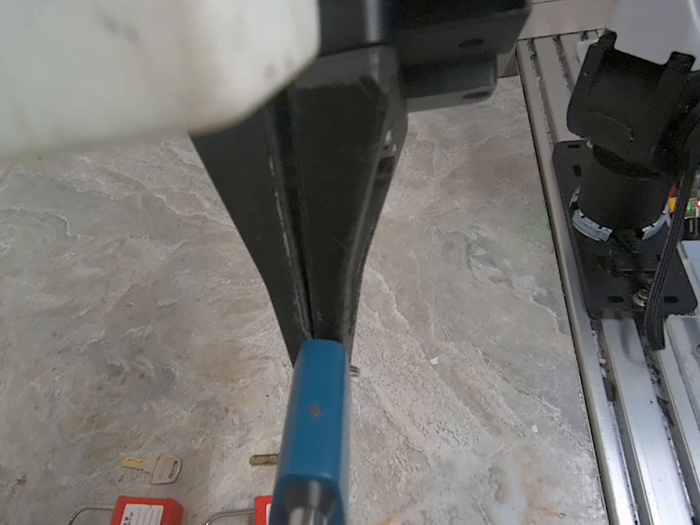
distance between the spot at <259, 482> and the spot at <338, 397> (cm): 27
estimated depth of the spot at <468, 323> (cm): 42
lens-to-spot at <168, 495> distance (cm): 34
